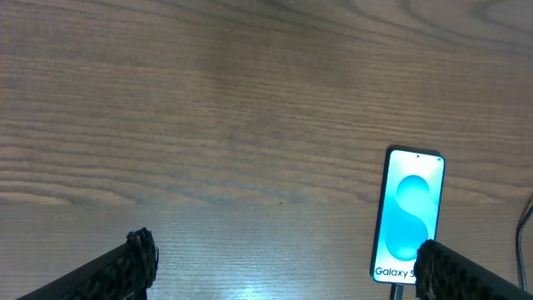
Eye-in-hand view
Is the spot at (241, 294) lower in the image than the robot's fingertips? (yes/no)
yes
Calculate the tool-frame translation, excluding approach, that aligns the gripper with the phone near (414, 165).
right: 0.153 metres and down: 0.089 metres
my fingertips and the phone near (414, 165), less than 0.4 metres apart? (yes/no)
yes
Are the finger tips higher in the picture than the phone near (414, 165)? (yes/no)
no
